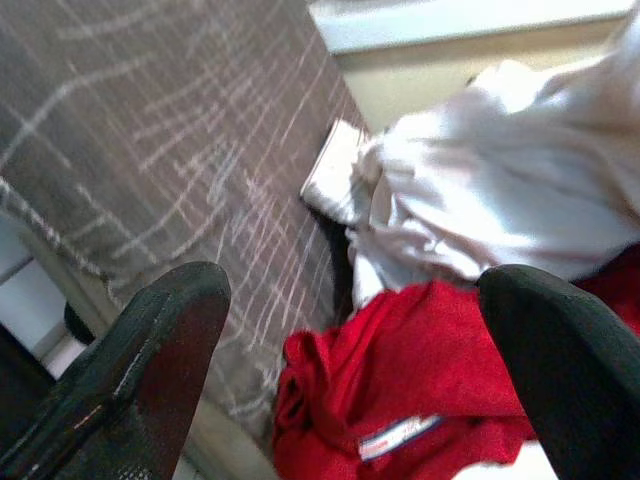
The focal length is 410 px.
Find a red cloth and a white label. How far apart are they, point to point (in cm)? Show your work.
Red cloth: at (416, 354), depth: about 20.1 cm
White label: at (376, 445), depth: about 19.1 cm
Difference across the image: about 4.6 cm
Depth difference = 20.1 - 19.1 = 1.0 cm
Distance = sqrt(difference across the image^2 + depth difference^2) = sqrt(4.6^2 + 1.0^2) = 4.7 cm
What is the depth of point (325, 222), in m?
0.371
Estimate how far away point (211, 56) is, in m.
0.287
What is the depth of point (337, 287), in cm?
36.2
